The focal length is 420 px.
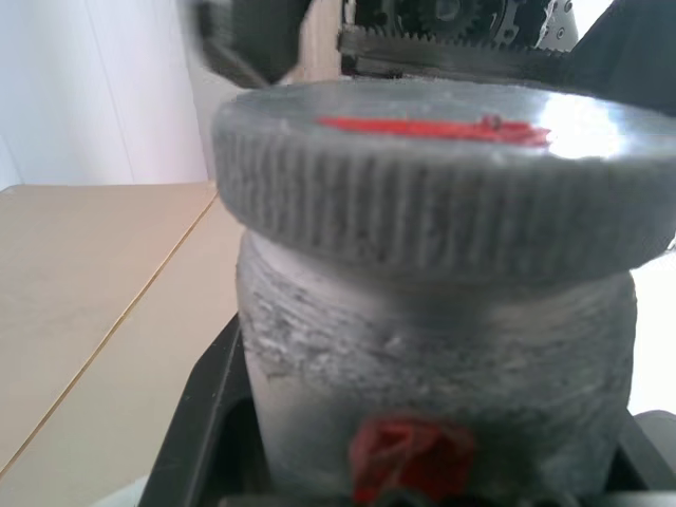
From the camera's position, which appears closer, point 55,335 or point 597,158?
point 597,158

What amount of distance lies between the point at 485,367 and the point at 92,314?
1.452ft

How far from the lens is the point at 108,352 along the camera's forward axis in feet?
1.177

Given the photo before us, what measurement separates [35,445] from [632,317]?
1.160 ft

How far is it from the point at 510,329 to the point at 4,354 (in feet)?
1.465

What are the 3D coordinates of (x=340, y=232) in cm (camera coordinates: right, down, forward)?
(0.0, -0.3, 5.0)

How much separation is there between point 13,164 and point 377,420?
956 mm

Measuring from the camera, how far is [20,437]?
0.284m

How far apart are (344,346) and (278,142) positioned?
1.11 inches

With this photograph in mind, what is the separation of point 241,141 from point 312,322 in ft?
0.085

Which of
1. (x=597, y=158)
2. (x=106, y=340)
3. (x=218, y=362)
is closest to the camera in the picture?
(x=597, y=158)

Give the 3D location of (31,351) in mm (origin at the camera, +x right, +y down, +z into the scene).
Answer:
(-273, 85, 362)

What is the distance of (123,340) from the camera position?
14.65 inches

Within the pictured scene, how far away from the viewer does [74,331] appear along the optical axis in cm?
38.5

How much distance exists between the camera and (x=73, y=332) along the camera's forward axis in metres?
0.383

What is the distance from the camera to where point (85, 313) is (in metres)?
0.410

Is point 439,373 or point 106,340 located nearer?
point 439,373

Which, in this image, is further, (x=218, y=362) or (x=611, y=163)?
(x=218, y=362)

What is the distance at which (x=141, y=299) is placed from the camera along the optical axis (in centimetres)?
42.9

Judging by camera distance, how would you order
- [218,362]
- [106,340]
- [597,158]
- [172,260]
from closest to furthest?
[597,158] < [218,362] < [106,340] < [172,260]

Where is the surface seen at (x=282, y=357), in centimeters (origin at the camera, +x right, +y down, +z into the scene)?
(-0.8, 1.5, 6.1)

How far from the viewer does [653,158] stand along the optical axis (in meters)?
0.046

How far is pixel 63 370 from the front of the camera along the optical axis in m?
0.340
